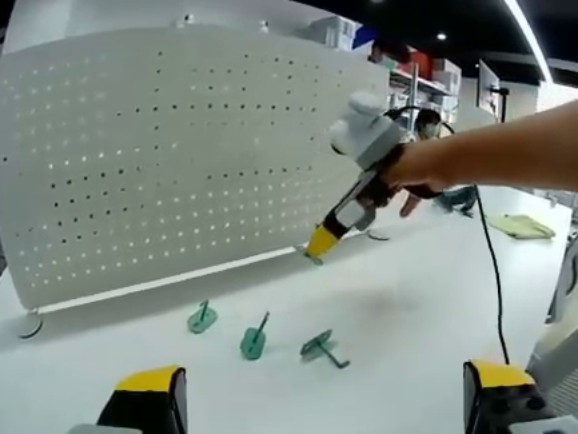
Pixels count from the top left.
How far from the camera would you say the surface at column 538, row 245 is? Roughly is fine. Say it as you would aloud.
fifty-six centimetres
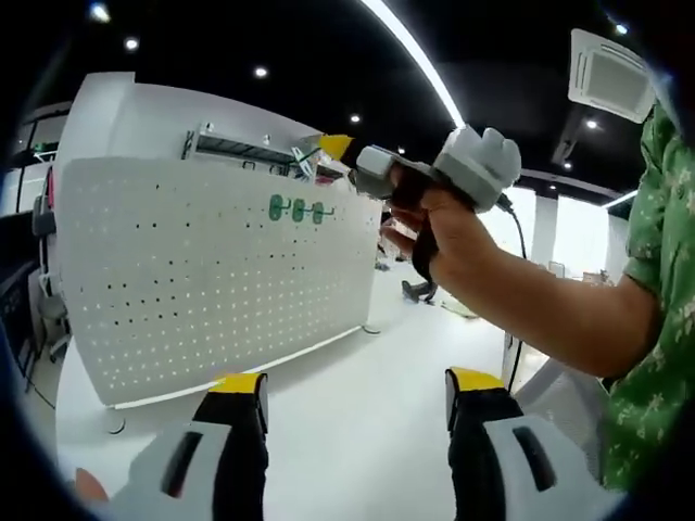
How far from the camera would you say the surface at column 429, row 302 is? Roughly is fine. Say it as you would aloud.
one hundred centimetres
